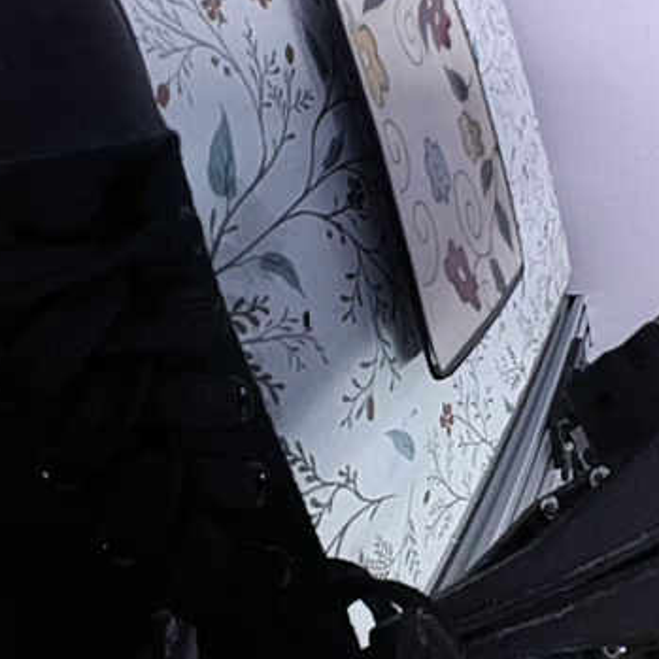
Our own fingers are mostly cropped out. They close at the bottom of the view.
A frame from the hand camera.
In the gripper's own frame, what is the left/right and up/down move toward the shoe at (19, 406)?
4.3 cm to the left, 3.5 cm up
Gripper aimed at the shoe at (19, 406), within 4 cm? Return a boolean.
false
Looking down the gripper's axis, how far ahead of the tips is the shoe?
~1.5 cm
